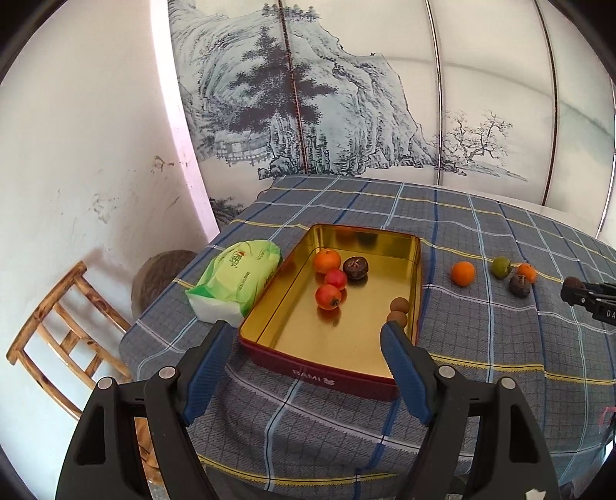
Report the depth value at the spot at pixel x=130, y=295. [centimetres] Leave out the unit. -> 74.5
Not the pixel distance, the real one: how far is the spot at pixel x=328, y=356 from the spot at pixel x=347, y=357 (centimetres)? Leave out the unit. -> 2.1
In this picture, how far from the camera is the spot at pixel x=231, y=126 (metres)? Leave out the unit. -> 0.782
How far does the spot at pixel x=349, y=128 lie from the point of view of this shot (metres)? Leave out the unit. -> 0.711
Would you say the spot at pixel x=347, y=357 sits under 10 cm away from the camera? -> Nope
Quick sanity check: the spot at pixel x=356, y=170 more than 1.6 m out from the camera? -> Nope
